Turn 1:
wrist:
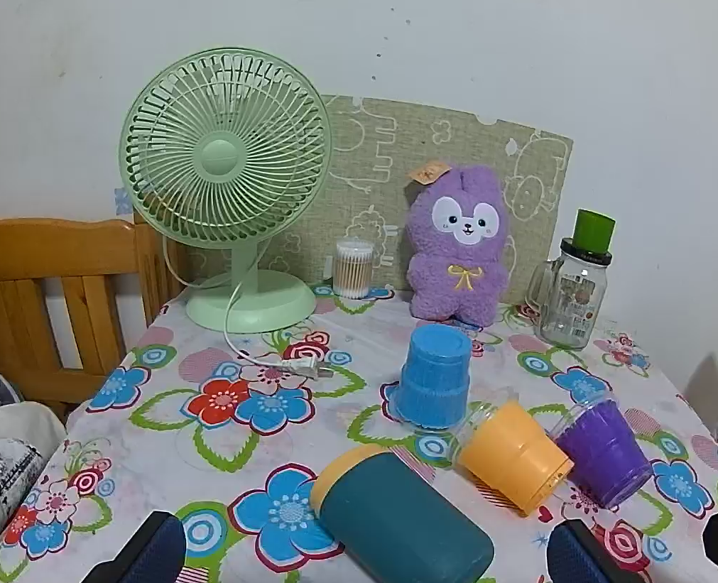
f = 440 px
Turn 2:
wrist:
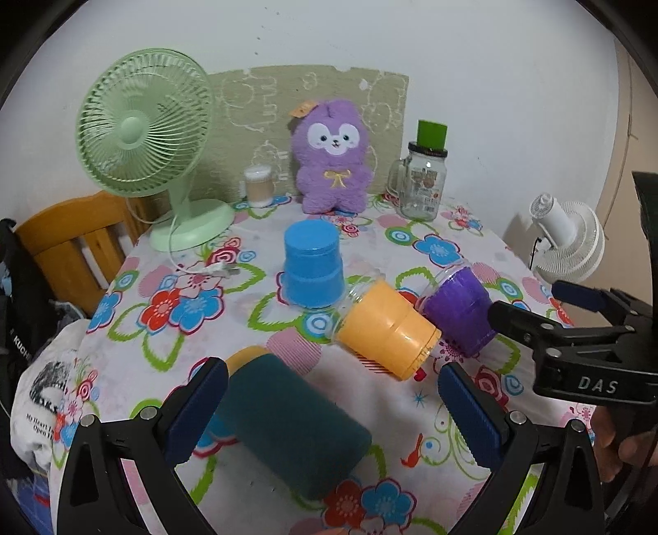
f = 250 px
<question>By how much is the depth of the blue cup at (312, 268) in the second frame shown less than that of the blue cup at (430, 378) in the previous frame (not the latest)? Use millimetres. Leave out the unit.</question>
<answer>115</answer>
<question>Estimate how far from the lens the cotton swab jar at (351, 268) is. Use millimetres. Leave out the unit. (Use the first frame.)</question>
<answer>619</answer>
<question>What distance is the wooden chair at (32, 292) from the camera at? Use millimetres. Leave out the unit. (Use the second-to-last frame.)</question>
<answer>631</answer>
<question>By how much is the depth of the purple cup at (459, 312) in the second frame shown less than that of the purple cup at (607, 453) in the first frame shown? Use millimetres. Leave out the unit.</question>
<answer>74</answer>
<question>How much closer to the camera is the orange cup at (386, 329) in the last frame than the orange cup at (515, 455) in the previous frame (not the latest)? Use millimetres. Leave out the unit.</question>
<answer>89</answer>
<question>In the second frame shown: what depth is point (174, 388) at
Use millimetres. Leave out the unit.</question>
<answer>193</answer>
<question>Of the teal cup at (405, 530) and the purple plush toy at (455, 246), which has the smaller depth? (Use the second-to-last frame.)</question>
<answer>teal cup</answer>
